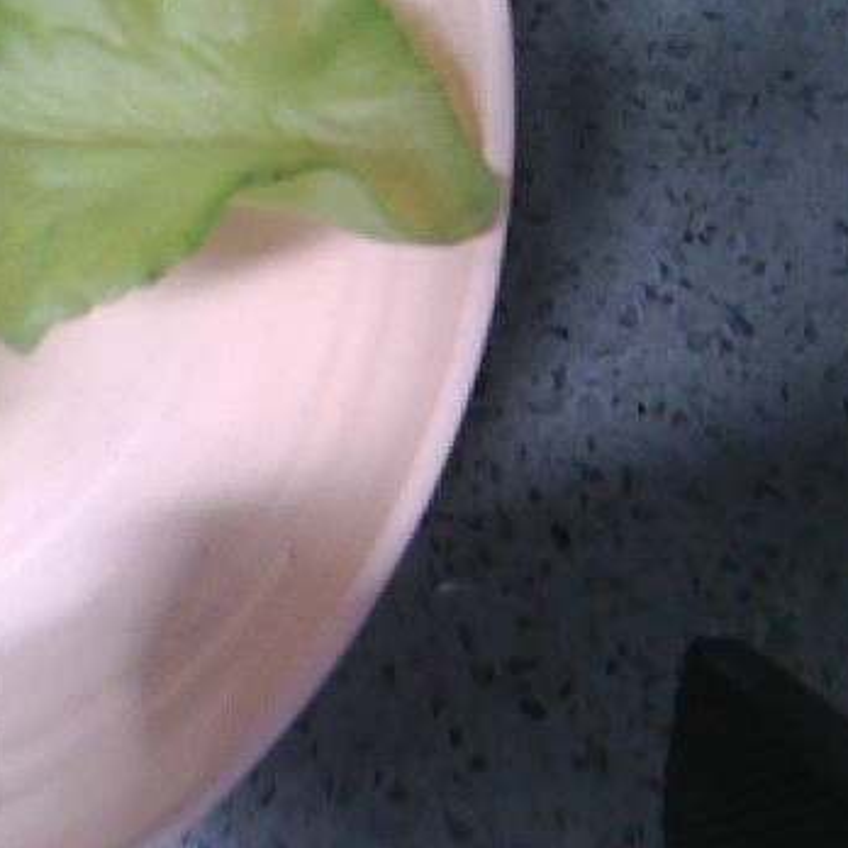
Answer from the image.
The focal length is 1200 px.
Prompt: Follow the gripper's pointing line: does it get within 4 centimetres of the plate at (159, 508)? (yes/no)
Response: Yes.

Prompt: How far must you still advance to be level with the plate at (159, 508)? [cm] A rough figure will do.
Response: Depth-wise, along the approach, the plate at (159, 508) lies in front of the fingers by 4 centimetres.

